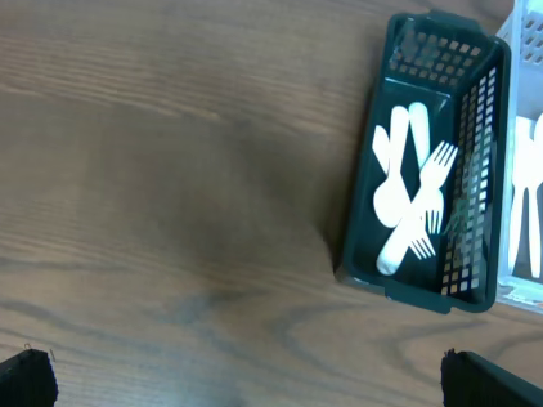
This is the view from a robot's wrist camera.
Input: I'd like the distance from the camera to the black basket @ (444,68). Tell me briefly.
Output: Along the camera's viewing axis, the black basket @ (444,68) is 46.7 cm out.
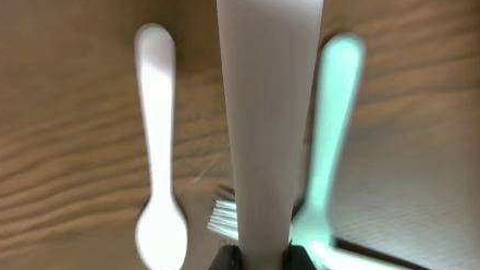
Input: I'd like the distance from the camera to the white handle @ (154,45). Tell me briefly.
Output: Along the camera's viewing axis, the white handle @ (154,45) is 21.5 cm out.
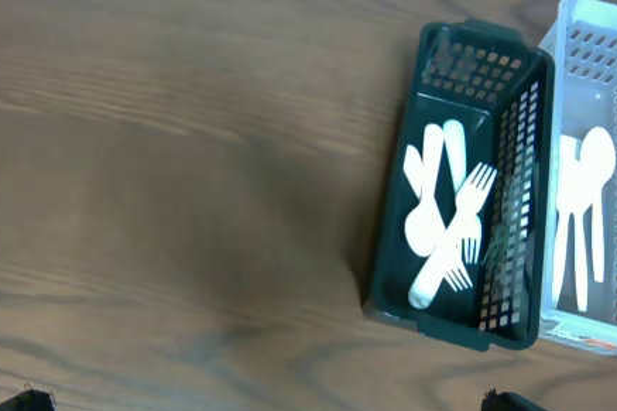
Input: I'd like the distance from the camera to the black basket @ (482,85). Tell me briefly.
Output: Along the camera's viewing axis, the black basket @ (482,85) is 46.9 cm out.
